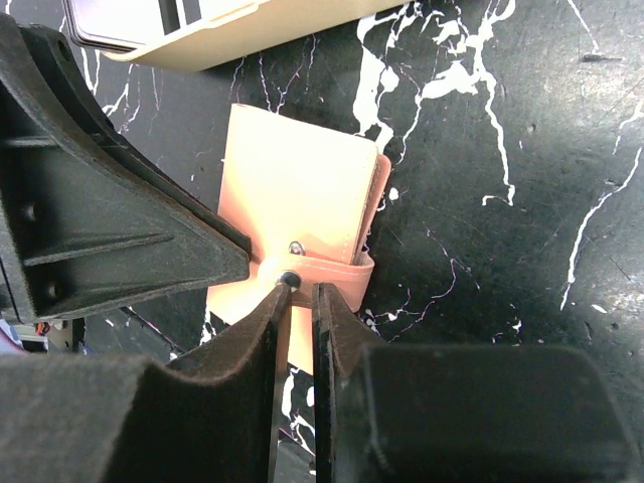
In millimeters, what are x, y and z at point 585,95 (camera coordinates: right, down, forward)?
(79, -45, 118)

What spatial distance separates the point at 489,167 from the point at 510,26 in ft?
0.146

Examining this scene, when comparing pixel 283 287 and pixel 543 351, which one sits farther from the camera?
pixel 283 287

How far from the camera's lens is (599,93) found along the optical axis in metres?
0.116

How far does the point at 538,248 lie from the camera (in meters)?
0.133

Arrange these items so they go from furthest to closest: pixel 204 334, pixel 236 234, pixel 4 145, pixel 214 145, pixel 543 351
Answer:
pixel 204 334 > pixel 214 145 > pixel 236 234 > pixel 4 145 > pixel 543 351

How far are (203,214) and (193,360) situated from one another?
107 mm

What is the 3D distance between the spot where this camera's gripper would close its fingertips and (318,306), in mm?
35

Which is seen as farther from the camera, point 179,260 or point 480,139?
point 179,260

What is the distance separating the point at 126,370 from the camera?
3.3 centimetres

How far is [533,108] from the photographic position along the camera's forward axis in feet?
0.415

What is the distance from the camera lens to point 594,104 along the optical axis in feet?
0.386

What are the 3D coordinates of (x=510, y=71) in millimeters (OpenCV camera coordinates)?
(61, -57, 128)

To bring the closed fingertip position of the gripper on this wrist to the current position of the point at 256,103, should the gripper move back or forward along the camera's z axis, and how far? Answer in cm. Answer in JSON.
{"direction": "forward", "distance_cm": 3.8}

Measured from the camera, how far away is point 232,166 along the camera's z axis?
0.179 m

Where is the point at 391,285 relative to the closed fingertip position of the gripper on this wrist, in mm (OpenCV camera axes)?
(37, 0, 16)

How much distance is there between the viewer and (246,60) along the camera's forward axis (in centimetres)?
18.6

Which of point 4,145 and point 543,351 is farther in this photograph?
point 4,145

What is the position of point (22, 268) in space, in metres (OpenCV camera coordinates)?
(-0.100, 0.008, 0.130)

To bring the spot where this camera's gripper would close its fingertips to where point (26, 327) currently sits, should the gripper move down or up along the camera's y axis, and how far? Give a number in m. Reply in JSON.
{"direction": "down", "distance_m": 0.065}

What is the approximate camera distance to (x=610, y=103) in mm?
116

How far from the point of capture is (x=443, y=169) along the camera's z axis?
14.5 cm

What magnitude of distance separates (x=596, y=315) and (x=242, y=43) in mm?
162

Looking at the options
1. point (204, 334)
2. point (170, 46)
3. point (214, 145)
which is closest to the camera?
point (170, 46)

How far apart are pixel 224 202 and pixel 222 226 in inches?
0.65

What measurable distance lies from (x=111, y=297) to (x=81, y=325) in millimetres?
229

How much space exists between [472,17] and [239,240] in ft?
0.408
